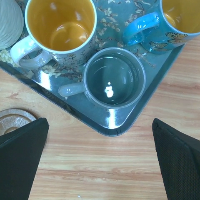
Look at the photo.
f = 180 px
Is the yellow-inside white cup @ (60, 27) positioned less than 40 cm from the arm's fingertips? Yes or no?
yes

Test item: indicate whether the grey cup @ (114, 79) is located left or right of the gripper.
right

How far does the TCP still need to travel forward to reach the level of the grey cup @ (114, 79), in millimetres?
~169 mm

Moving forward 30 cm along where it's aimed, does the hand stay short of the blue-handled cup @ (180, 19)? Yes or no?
no

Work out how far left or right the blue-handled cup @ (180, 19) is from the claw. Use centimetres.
right 13.8 cm

